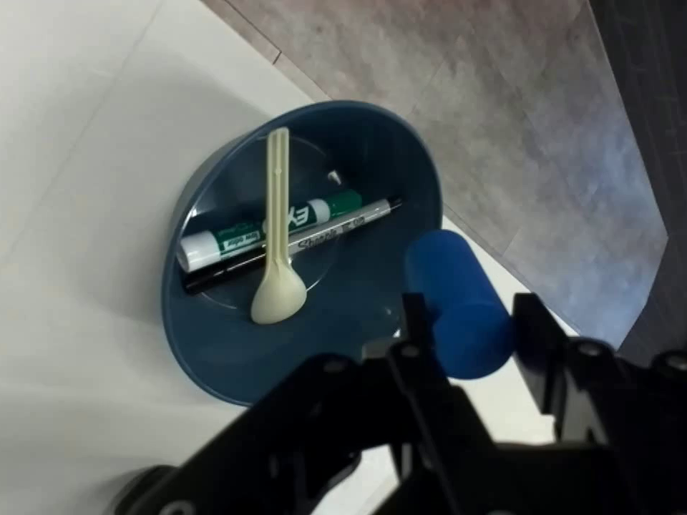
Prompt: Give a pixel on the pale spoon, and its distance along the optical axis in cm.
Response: column 280, row 290, 30 centimeters

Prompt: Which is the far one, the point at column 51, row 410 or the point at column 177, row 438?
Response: The point at column 177, row 438 is further away.

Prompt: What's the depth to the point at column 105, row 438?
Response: Maybe 30 centimeters.

